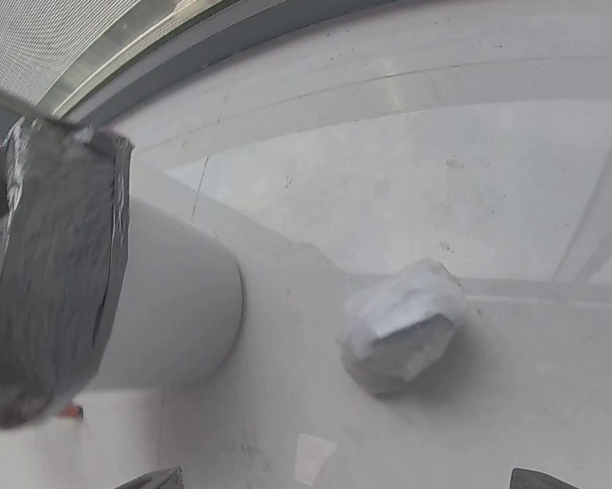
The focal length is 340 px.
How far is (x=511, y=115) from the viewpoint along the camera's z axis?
274 millimetres

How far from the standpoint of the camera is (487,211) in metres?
0.26

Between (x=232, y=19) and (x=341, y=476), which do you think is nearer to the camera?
(x=341, y=476)

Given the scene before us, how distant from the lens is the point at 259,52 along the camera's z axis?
511 mm

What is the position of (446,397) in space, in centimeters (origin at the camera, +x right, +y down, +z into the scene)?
(10.7, 11.5, 23.2)

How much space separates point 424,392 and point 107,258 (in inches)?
10.05

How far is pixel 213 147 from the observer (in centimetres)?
48.8

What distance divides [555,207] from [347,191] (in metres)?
0.19

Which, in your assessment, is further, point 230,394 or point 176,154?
point 176,154

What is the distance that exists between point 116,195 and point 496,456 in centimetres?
33.9

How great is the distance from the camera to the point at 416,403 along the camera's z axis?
0.796ft

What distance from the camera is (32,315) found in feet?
0.59

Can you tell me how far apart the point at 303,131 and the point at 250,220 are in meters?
0.12

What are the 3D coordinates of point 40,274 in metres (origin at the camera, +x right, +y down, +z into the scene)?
(-0.163, 0.012, 0.185)

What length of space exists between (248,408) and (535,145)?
369 millimetres

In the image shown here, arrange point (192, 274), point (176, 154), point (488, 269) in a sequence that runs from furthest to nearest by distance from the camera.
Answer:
point (176, 154) → point (192, 274) → point (488, 269)

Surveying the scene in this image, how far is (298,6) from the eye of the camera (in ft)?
1.44

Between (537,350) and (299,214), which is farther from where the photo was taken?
(299,214)

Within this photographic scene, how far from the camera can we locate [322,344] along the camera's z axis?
0.999 feet

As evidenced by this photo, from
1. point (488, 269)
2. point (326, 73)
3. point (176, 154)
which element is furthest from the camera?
point (176, 154)

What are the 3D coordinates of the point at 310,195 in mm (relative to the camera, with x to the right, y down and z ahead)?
(4, -51, 365)

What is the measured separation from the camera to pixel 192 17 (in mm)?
571

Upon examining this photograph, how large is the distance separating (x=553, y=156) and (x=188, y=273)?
331mm
